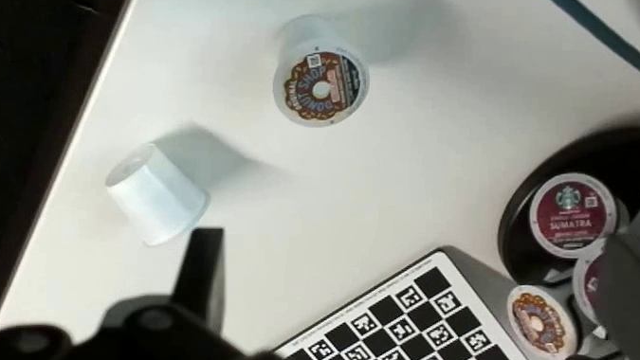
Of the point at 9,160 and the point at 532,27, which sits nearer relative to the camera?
the point at 532,27

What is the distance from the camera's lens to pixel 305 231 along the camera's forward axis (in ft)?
1.52

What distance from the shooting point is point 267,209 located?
17.70 inches

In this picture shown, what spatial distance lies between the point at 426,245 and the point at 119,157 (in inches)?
8.37

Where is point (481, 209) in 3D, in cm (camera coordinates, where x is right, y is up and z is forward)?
(10.7, -2.0, 47.2)

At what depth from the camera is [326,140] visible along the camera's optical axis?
42.6 cm

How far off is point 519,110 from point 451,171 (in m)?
0.06

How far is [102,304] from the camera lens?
48.1 cm

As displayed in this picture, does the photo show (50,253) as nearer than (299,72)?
No

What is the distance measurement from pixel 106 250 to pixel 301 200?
13.3 centimetres

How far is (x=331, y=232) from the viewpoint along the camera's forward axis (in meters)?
0.47

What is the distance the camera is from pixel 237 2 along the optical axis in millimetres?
368

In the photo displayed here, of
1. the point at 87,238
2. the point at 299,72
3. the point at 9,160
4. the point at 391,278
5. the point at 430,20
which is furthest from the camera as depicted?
the point at 9,160

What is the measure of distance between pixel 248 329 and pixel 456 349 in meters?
0.15

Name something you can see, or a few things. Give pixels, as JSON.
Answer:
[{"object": "cable", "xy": [568, 1]}]

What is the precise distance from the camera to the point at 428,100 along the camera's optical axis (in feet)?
1.38

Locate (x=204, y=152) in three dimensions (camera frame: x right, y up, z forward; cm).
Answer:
(-7.0, 1.7, 41.8)

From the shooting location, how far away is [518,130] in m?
0.44
